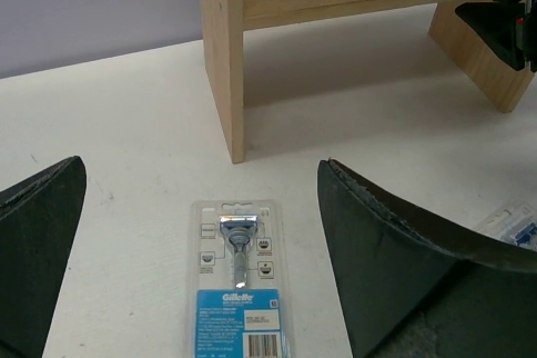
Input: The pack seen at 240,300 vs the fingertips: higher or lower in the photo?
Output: lower
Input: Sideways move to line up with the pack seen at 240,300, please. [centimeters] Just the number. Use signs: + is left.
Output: -2.6
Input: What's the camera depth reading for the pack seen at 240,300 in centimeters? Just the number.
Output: 41.5
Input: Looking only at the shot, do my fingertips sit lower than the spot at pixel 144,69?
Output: yes
